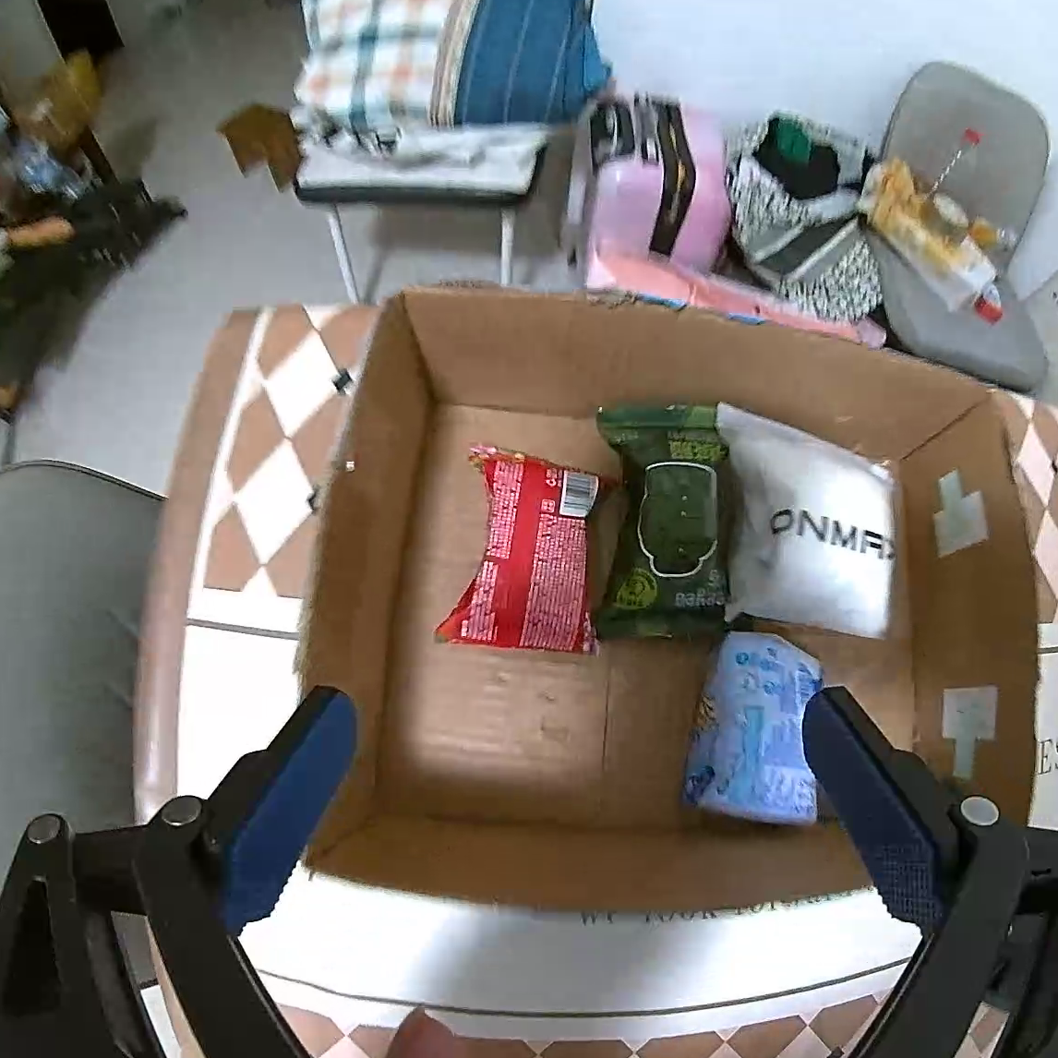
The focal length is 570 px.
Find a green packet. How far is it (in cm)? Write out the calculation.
Location: (667, 584)
Edge pixels: (661, 407), (661, 636)
Size in pixels = 636 - 407 = 229 px
Physical size ≈ 11.8 cm
Depth = focal length * physical size / size in pixels = 570 * 11.8 / 229 = 29.4 cm
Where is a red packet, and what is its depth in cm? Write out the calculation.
Location: (528, 593)
Edge pixels: (514, 647), (549, 463)
Size in pixels = sqrt((549 - 514)^2 + (647 - 463)^2) = 187 px
Physical size ≈ 9.1 cm
Depth = focal length * physical size / size in pixels = 570 * 9.1 / 187 = 27.7 cm
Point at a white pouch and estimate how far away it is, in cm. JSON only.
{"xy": [815, 518], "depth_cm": 25.3}
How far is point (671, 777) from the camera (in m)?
0.271
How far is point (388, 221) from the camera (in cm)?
121.3
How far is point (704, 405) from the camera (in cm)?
30.1
